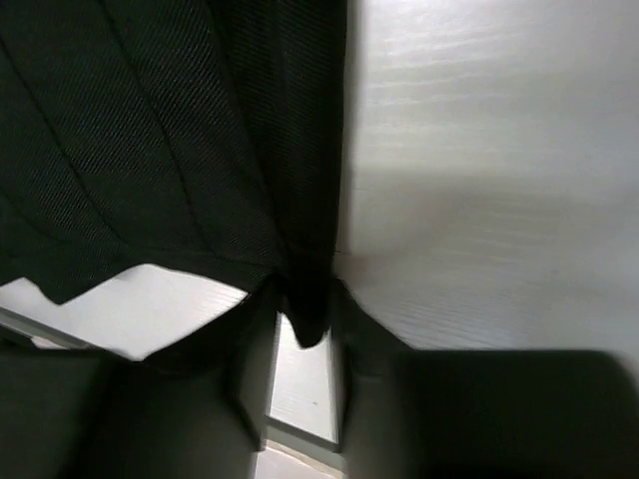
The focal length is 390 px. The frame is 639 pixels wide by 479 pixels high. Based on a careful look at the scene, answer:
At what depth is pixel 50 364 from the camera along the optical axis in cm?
3.4

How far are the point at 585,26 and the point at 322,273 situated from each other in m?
0.10

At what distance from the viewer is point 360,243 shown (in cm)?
13.5

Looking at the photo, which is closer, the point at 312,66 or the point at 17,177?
the point at 312,66

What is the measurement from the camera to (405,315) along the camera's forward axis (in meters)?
0.14

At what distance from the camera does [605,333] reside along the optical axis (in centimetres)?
11.3

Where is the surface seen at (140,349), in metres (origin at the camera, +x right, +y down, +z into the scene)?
(-0.134, 0.077, 0.288)

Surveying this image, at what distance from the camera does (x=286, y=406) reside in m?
0.24

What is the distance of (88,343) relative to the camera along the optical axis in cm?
34.3

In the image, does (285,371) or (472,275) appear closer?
(472,275)

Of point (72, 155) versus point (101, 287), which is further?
point (101, 287)

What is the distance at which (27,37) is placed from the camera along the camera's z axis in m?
0.12

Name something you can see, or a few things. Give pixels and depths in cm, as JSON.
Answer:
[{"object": "clothing", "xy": [150, 130], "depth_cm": 12.9}]

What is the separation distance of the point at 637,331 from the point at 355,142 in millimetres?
95

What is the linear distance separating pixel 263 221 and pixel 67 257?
0.422 feet

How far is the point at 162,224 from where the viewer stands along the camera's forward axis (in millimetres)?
158

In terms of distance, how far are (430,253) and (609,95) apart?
61 mm

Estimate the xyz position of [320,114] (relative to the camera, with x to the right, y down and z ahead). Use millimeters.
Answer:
(0, -36, 106)
